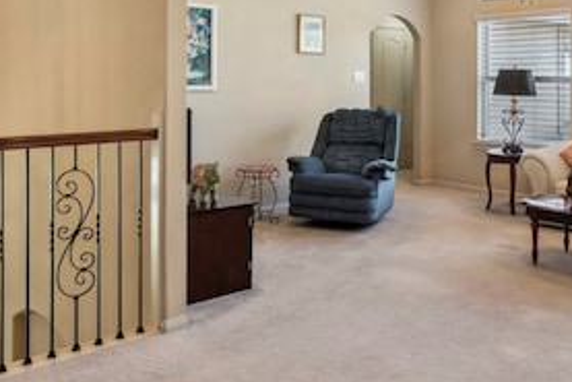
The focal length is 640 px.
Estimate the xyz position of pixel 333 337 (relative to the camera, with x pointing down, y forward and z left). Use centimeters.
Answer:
(73, 337, -26)

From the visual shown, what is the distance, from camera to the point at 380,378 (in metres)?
2.90

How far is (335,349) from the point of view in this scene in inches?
127

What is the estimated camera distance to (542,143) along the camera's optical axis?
6556 millimetres

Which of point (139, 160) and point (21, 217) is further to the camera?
point (21, 217)

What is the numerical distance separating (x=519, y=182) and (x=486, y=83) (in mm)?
1222

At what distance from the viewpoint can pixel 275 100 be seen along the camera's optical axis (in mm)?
6295

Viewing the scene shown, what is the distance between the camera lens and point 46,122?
16.3 ft

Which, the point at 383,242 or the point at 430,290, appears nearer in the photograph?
the point at 430,290

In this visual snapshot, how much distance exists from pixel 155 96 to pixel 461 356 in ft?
6.76

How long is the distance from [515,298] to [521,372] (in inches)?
38.9

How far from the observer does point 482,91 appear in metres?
7.11

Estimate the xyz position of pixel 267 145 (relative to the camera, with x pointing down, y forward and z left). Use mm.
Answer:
(-463, 6317, 162)

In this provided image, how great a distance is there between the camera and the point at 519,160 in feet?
19.8

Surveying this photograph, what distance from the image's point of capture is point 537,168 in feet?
18.2

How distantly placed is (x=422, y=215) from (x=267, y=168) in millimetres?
1530

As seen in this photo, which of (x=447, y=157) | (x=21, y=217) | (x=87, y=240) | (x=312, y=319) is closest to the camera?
(x=312, y=319)

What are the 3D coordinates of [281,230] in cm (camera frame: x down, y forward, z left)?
(32, 565, 1)

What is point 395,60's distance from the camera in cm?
803

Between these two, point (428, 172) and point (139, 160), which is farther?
point (428, 172)

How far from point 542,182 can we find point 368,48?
2497 millimetres

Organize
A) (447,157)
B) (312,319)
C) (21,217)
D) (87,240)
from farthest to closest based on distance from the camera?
(447,157), (21,217), (87,240), (312,319)

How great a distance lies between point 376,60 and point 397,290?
4.44 m
